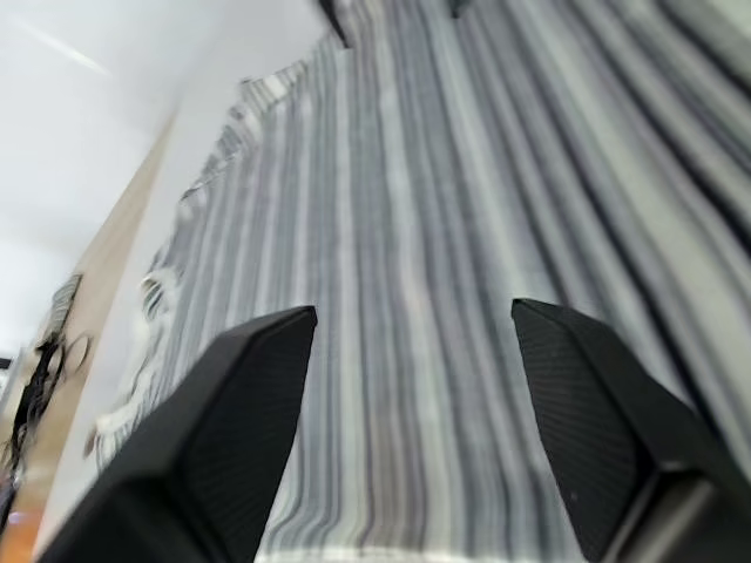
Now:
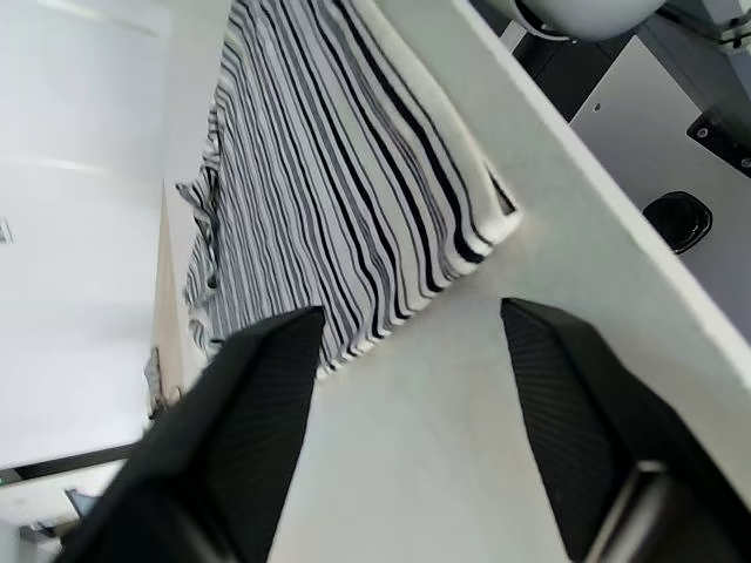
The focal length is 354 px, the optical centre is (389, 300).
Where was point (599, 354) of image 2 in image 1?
on the gripper
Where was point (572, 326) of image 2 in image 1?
on the gripper
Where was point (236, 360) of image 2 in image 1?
on the gripper
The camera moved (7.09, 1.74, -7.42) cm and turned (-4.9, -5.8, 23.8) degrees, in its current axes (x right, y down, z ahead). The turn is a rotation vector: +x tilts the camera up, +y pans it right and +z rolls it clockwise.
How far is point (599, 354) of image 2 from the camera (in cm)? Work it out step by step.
Same point in image 1: it moves with the camera, so can't triangulate
Depth ≈ 6.5 cm
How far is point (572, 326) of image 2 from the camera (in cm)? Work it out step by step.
Same point in image 1: it moves with the camera, so can't triangulate
Depth ≈ 7.3 cm
